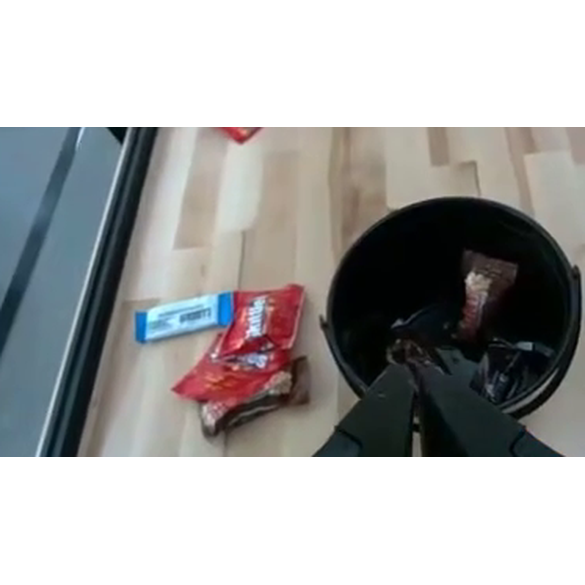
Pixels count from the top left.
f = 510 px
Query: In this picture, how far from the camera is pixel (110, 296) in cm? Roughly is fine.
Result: 53
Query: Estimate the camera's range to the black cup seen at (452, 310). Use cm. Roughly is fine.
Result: 39
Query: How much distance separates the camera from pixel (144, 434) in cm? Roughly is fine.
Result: 45
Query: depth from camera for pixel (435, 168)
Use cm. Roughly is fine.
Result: 48
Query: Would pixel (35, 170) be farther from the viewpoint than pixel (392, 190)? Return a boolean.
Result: true
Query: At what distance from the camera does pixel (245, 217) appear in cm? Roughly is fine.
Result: 53
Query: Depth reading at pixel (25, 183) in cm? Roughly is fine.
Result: 214
